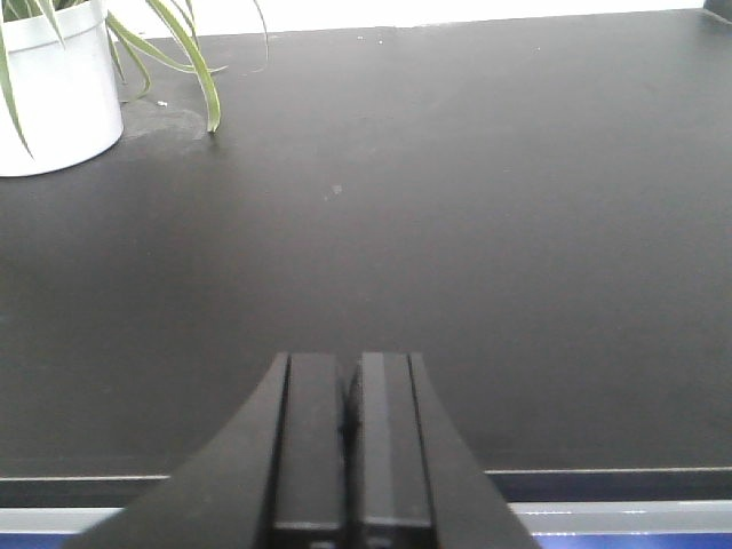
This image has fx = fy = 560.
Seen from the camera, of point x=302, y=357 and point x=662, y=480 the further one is point x=662, y=480.
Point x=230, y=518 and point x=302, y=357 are 4.6 centimeters apart.
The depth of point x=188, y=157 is 51.9 centimeters.
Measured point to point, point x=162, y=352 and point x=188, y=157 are 25.4 centimeters apart.
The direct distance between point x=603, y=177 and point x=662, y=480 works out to 25.8 centimeters.
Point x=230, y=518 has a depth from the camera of 6.8 centimeters.
